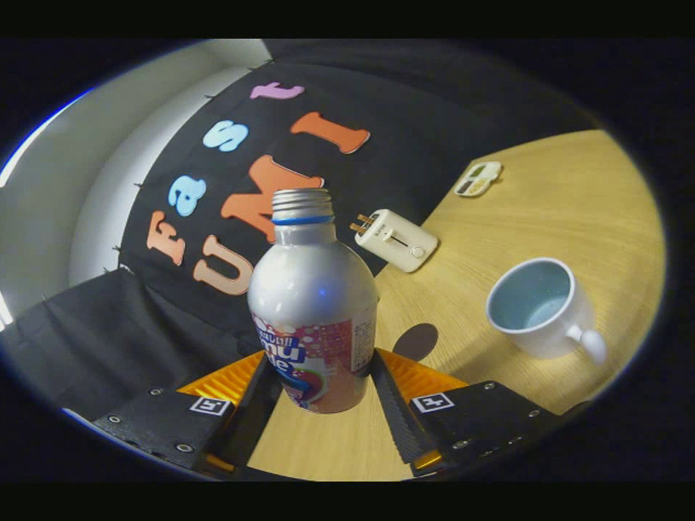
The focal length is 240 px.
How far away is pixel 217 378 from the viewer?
3.58 inches

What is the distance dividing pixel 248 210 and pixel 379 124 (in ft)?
2.12

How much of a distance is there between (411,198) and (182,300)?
4.028ft

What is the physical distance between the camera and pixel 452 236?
0.50m

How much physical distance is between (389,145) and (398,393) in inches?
34.98

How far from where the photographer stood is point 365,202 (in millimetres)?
850

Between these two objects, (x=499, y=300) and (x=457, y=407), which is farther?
(x=499, y=300)

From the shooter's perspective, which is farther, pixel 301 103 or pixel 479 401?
pixel 301 103

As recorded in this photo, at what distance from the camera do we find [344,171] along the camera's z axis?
81.3 centimetres

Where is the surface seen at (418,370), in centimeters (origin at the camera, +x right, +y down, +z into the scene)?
(4.0, 6.5, 11.0)

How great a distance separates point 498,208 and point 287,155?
0.74 meters

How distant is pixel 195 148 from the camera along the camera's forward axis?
79.2 cm

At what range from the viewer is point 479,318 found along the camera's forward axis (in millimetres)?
268

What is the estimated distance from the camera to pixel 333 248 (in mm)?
109

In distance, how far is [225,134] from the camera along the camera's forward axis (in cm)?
77.2

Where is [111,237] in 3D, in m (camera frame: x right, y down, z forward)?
(-1.771, -0.237, 1.123)

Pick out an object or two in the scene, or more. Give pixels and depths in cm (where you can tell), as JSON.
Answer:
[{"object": "silver aluminium bottle", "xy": [311, 289], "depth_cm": 9.7}, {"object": "white cup", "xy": [536, 307]}, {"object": "dark round disc", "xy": [418, 340], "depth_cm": 35.5}, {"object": "wooden table", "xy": [568, 210]}]
